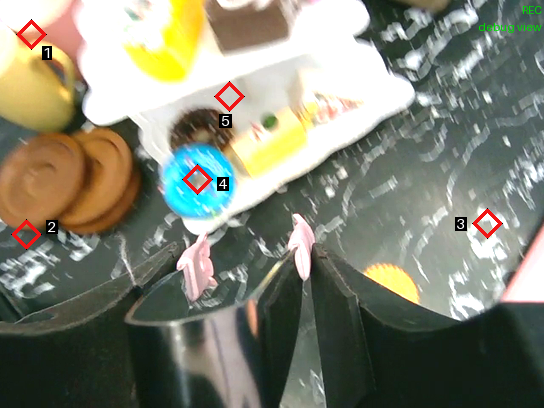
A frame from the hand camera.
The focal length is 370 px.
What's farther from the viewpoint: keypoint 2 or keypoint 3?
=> Keypoint 2 is the farther one.
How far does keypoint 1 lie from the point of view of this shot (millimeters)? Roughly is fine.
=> Maybe 364 millimeters.
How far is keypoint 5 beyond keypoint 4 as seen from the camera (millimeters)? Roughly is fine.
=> Just about 78 millimeters.
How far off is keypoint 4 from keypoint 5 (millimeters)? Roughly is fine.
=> It's about 126 millimeters.
